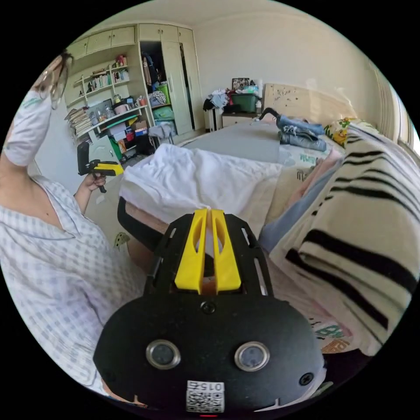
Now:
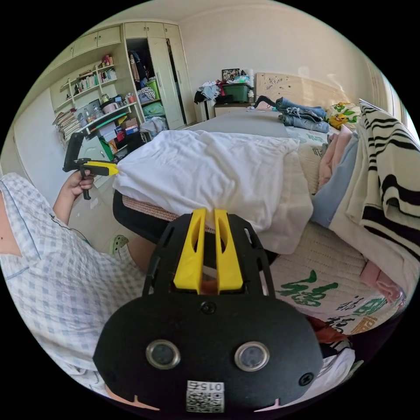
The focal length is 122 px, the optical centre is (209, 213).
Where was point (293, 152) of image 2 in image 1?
[271, 179]
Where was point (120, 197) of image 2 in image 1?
[123, 203]
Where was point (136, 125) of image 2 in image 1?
[146, 128]
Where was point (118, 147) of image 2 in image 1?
[127, 147]
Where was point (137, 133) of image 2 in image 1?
[146, 135]
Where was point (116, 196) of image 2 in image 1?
[121, 202]
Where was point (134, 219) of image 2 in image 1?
[134, 226]
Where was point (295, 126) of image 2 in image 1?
[292, 144]
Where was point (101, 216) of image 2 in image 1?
[106, 213]
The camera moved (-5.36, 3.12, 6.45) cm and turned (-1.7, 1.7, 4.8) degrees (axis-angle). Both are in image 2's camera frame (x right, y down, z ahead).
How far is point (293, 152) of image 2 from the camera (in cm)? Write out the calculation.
Match in image 1: (271, 179)
Lens distortion: too large to triangulate
Depth by eye ≈ 22.0 cm
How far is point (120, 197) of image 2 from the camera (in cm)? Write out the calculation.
Match in image 1: (123, 203)
Lens distortion: too large to triangulate
Depth by eye ≈ 27.3 cm
